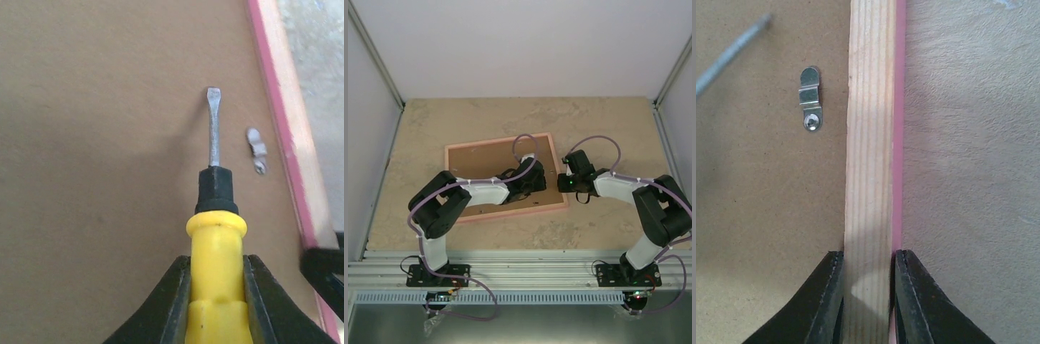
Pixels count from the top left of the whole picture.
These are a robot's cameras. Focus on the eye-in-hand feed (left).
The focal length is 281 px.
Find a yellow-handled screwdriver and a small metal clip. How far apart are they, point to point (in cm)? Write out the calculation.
Yellow-handled screwdriver: pixel (215, 215), depth: about 8.8 cm
Small metal clip: pixel (256, 150), depth: about 15.2 cm
Difference across the image: about 3.4 cm
Depth difference = 15.2 - 8.8 = 6.4 cm
Distance = sqrt(difference across the image^2 + depth difference^2) = sqrt(3.4^2 + 6.4^2) = 7.2 cm
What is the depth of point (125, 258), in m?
0.112
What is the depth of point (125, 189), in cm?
11.6
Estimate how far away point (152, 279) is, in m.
0.115
